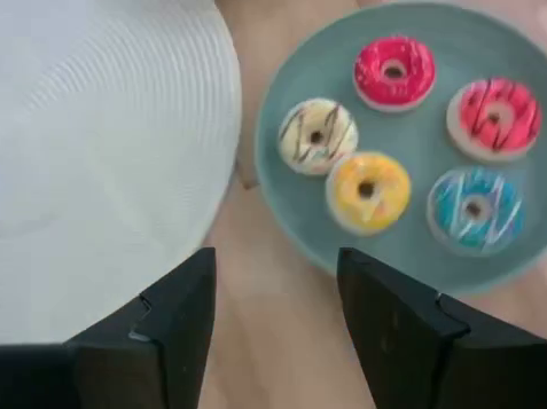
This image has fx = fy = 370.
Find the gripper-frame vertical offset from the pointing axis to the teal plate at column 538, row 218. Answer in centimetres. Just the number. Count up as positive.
-2.2

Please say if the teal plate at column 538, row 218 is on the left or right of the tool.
right

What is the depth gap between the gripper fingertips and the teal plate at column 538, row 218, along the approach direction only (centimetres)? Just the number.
9.2

